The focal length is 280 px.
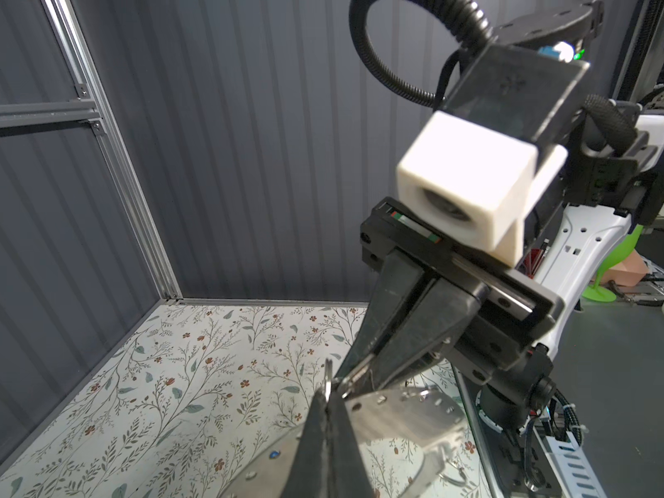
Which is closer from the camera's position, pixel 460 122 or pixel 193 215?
pixel 460 122

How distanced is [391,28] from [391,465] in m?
0.648

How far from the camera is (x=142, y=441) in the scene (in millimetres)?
439

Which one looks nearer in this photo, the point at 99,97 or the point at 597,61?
the point at 597,61

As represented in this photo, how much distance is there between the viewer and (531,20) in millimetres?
152

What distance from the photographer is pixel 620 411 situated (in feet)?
1.430

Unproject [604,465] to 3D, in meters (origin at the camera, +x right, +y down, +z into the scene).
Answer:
(0.361, 0.269, 0.379)

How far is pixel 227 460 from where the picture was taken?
1.343ft

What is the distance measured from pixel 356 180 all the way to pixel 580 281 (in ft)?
1.329

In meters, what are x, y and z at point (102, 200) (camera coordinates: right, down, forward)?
(-0.516, -0.102, 0.614)

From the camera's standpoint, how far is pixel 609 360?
511mm

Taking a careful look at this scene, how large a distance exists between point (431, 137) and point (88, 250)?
2.441 feet

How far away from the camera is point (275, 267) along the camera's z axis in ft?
2.422

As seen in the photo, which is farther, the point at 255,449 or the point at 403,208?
the point at 255,449

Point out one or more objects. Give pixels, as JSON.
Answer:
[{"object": "keyring", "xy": [401, 416]}]

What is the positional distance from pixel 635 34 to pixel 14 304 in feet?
3.608

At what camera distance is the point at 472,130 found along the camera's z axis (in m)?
0.076

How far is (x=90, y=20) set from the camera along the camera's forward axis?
52.8cm
